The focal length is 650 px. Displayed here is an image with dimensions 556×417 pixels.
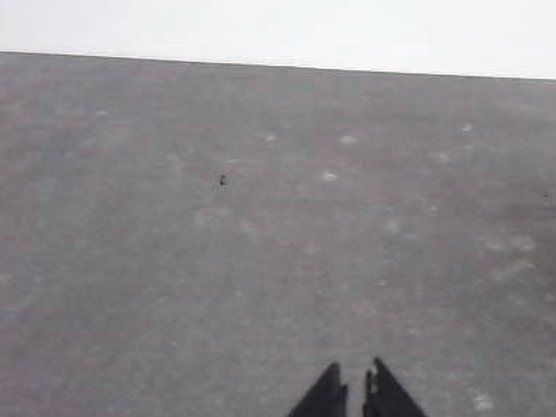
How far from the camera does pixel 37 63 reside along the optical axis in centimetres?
69.2

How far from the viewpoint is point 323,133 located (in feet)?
1.80

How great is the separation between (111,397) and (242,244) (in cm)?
13.3

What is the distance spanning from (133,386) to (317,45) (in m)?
0.48

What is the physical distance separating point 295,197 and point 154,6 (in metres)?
0.34

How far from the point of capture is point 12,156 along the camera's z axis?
1.637 ft

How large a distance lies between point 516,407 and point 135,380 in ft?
0.56

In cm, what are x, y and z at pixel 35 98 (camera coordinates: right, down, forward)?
(-21.0, -9.6, 60.6)

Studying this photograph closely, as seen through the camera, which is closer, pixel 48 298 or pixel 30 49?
pixel 48 298

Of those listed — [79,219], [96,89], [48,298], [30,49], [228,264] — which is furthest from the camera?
[30,49]

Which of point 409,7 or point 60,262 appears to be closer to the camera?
point 60,262

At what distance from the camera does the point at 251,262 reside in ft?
1.24

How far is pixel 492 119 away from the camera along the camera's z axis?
1.935 feet

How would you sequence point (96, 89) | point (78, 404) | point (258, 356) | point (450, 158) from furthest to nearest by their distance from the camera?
point (96, 89)
point (450, 158)
point (258, 356)
point (78, 404)

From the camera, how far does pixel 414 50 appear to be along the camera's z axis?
2.262 ft

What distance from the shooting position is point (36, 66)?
68.2 cm

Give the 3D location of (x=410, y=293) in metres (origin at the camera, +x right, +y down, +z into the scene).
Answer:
(0.073, 0.047, 0.353)

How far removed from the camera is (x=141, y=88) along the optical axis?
63.7 cm

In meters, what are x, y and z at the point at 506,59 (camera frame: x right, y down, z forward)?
(0.246, -0.162, 0.686)

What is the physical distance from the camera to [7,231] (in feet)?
1.34

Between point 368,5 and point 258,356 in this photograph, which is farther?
point 368,5

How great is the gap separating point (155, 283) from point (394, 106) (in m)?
0.34

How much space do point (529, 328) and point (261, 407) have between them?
146 mm
